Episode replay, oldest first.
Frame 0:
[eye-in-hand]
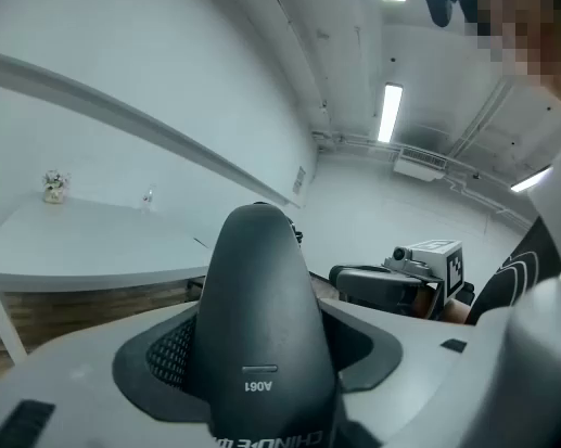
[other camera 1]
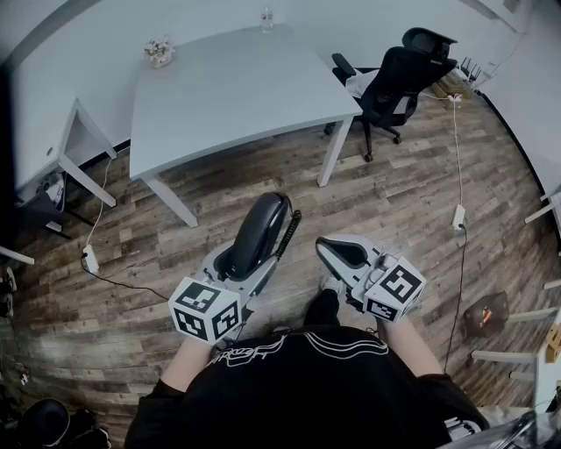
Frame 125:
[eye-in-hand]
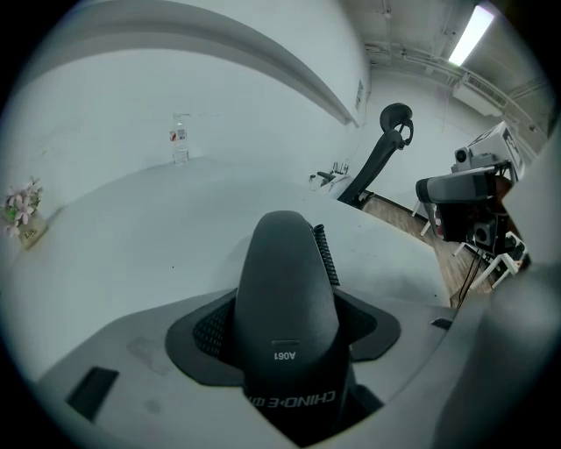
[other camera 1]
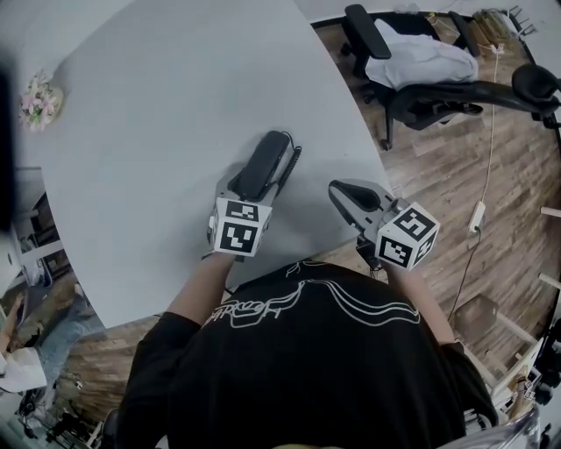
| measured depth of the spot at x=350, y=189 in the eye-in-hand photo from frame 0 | 363.5 centimetres |
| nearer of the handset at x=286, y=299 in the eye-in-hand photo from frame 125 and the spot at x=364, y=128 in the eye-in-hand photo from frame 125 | the handset at x=286, y=299 in the eye-in-hand photo from frame 125 |
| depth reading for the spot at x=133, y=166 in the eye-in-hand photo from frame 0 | 89.8 centimetres |
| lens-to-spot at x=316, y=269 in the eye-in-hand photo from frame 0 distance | 372.2 centimetres |
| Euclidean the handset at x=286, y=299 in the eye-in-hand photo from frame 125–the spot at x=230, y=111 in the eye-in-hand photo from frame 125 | 91.3 centimetres |
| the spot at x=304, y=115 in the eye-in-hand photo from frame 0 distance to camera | 270.5 centimetres |
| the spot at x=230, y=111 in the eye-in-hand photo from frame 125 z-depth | 59.0 centimetres |
